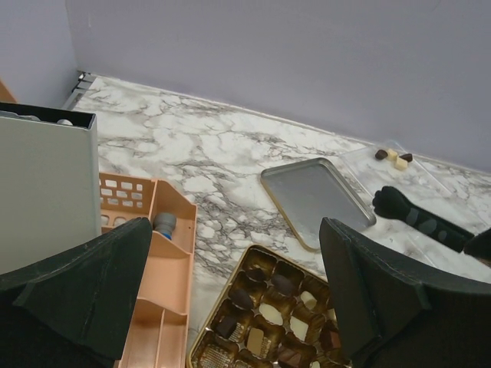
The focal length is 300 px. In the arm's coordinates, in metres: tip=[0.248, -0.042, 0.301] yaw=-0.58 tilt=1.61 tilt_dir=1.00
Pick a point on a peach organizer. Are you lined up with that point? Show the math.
Peach organizer: at (161, 285)
Where the gripper would land if lowered straight down: (181, 352)
Offset right in the image ~ -0.036 m
Offset up in the image ~ 0.079 m
Image right, in the arm's axes = (cos(yaw), sin(yaw)) = (cos(-0.58), sin(-0.58)) = (0.836, -0.548)
Image up, in the arm's axes = (-sin(yaw), cos(yaw)) = (0.548, 0.836)
Move = offset right * image right + offset up * image up = -0.036 * (0.836, -0.548) + 0.079 * (0.548, 0.836) = (0.013, 0.086) m
Target = tip + move = (0.248, -0.042) + (0.013, 0.086) = (0.261, 0.044) m
Distance to move = sqrt(0.013**2 + 0.086**2) = 0.087 m
Lined up (within 0.02 m)? 0.087 >= 0.02, so no
